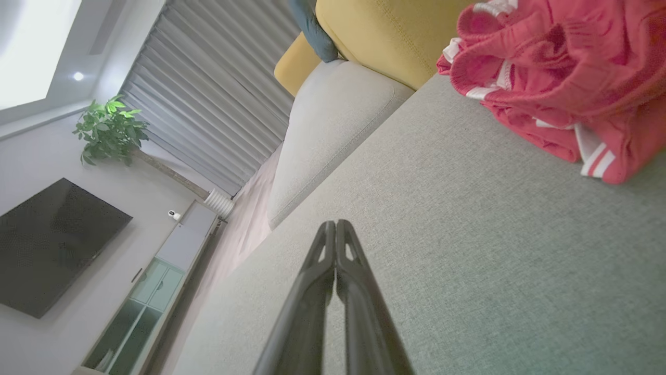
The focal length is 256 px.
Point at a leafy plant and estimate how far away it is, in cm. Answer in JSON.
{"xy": [107, 131], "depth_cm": 280.0}
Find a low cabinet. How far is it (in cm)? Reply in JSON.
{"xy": [151, 291], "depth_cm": 210.8}
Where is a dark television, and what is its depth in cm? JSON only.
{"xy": [52, 245], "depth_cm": 199.9}
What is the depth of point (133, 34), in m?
3.029
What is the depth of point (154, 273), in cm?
222.3
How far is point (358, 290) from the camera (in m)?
0.069
